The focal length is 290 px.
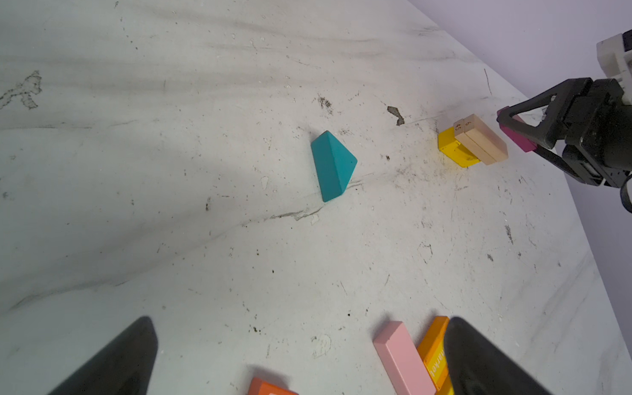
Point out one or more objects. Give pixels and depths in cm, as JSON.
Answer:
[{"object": "tan blocks", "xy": [481, 140], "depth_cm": 38.6}, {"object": "yellow block", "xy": [454, 149], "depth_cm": 41.4}]

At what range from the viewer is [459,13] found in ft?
1.83

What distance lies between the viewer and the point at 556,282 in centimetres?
50.4

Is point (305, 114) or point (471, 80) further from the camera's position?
point (471, 80)

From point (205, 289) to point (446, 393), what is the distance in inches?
8.90

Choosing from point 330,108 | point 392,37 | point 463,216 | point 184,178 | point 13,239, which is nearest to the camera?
point 13,239

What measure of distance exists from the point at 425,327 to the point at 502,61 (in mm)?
634

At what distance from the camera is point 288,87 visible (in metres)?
0.29

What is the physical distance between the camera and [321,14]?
1.176 feet

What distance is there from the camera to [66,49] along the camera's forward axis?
18.5 centimetres

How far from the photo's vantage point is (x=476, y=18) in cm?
57.1

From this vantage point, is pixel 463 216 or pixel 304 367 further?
pixel 463 216

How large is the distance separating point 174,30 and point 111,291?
19.9cm

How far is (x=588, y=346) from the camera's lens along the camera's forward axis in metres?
0.50

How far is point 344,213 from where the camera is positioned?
0.29 m

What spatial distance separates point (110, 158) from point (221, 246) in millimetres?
92

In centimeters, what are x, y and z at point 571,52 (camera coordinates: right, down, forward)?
(56.4, -30.3, 64.0)

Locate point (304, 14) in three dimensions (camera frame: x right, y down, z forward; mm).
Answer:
(-15, -212, 340)
